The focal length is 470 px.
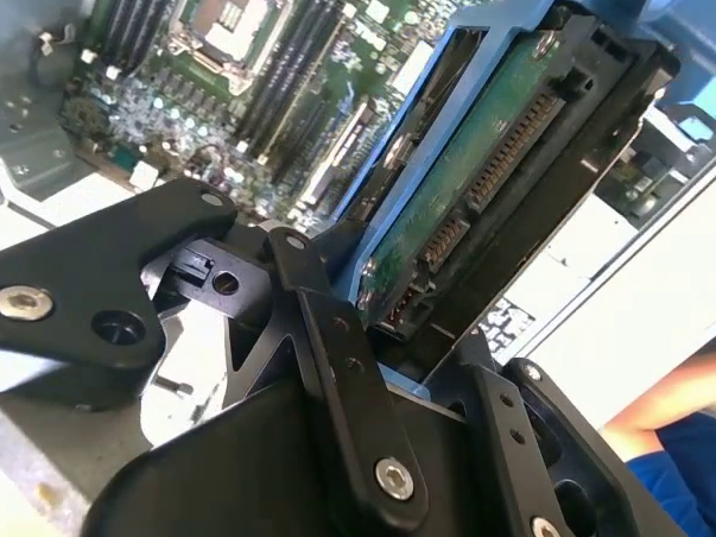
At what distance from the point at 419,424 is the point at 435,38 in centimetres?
36.0

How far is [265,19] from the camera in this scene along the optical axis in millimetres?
372

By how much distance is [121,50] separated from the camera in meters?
0.39

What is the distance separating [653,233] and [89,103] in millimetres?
452

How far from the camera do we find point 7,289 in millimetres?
66

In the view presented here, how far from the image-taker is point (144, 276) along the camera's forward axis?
0.09 m

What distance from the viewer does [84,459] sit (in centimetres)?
6.2

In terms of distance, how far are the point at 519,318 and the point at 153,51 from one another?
0.36m

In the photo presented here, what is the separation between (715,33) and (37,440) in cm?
12.0

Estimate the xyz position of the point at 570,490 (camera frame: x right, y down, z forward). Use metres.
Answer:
(0.046, 0.048, 0.100)

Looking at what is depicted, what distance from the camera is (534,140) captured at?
100 millimetres

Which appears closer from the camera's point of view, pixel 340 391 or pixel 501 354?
pixel 340 391

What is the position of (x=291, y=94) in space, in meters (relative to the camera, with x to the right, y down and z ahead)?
(-0.056, -0.147, 0.397)

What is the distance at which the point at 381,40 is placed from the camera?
14.86 inches

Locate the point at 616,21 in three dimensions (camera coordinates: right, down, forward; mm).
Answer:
(52, -49, 93)

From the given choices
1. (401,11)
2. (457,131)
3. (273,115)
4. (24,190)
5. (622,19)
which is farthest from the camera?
(273,115)

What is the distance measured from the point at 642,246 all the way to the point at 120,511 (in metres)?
0.33

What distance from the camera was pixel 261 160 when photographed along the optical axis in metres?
0.41

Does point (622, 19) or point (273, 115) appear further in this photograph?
point (273, 115)

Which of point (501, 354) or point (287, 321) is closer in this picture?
point (287, 321)

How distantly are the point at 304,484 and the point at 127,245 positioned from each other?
5.2 cm

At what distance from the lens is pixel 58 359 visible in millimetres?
62

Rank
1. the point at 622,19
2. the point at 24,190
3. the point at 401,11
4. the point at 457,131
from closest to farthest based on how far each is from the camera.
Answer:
the point at 622,19 → the point at 457,131 → the point at 24,190 → the point at 401,11
